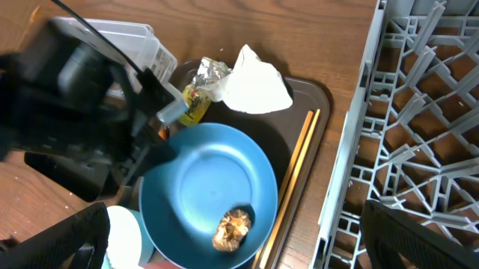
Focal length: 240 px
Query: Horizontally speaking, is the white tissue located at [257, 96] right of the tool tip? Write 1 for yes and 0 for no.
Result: 1
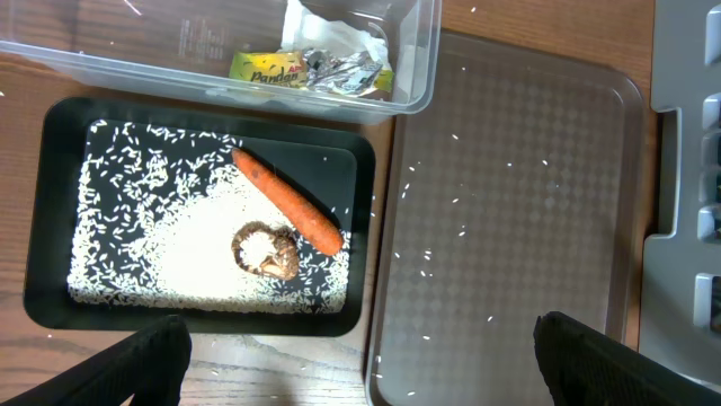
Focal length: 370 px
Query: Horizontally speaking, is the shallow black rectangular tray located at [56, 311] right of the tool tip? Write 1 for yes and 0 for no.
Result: 0
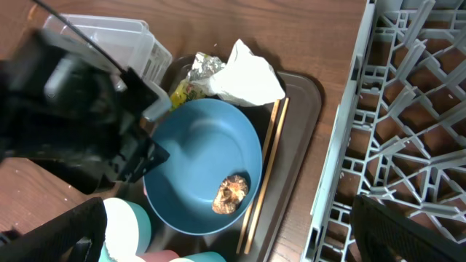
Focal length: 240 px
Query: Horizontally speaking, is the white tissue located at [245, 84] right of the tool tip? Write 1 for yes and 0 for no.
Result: 1
